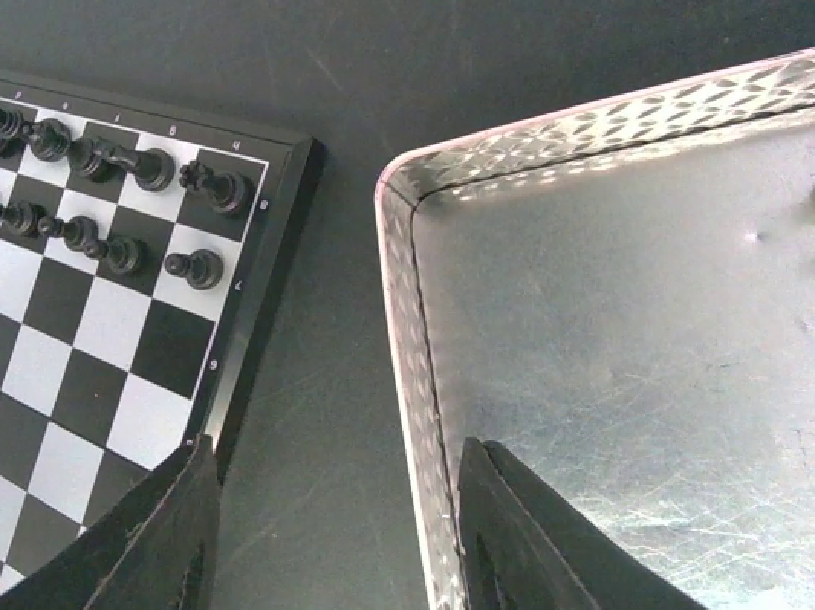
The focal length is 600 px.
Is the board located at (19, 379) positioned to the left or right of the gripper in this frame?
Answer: Left, no doubt.
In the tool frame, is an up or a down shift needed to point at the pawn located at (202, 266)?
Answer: You'd move down.
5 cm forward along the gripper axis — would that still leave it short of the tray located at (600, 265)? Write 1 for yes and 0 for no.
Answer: 1
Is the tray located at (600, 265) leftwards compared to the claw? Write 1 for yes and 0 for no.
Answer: 0
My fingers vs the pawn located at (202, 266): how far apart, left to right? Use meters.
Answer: Maybe 0.049 m to the left.
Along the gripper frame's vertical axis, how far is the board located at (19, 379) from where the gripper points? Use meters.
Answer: It's 0.086 m down in the gripper's frame.
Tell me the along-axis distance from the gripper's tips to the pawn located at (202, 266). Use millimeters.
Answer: About 128 mm, forward only.
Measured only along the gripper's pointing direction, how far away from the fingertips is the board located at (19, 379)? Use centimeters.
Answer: It's 13.8 cm.
